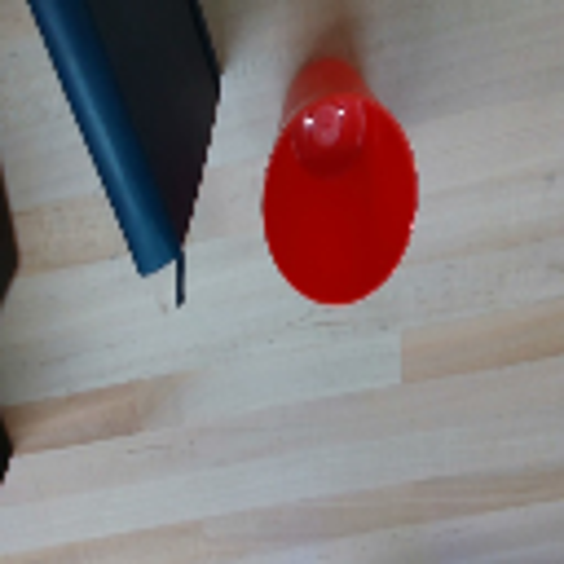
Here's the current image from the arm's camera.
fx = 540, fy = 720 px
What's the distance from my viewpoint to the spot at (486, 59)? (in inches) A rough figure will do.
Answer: 13 in
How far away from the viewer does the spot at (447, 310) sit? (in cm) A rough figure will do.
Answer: 38 cm
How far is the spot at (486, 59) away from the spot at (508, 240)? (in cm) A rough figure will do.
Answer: 9 cm
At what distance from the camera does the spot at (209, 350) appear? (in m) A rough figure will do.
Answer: 0.39 m
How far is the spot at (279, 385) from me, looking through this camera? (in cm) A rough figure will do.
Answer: 40 cm
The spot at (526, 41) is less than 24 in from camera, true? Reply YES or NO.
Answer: YES
